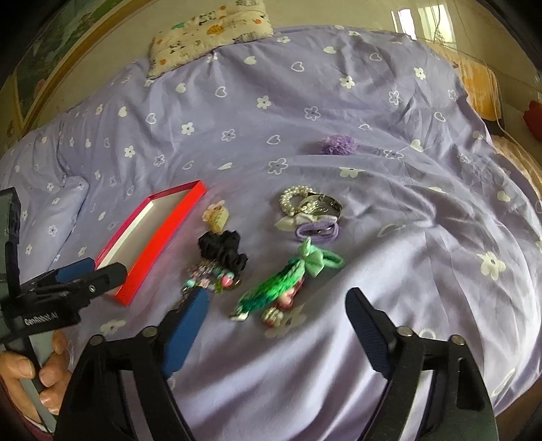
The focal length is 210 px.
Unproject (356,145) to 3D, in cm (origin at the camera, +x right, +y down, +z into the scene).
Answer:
(16.9, -18.3, 38.3)

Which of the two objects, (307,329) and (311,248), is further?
(311,248)

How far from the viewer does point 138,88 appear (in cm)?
46.5

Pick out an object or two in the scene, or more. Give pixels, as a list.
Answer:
- green braided tie [284, 285]
- patterned pillow [210, 30]
- pearl bracelet [294, 200]
- purple hair tie [316, 232]

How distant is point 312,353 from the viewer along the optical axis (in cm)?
13.9

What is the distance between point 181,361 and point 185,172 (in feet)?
1.739

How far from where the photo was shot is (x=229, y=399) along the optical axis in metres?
0.126

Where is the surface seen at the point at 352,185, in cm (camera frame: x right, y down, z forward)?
(11.6, -7.1, 29.4)

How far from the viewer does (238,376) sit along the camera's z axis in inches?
5.35

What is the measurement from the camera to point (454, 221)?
0.197m

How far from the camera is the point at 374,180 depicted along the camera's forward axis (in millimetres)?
281

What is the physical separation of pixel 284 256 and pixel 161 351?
0.187m

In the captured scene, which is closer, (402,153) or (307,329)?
(307,329)

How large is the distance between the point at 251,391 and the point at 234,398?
1.6 centimetres

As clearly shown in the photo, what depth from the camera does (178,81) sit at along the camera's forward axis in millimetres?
491

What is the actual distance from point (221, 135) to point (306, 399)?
2.044 ft

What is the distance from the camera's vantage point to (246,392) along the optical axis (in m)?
0.129

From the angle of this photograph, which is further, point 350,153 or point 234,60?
point 234,60
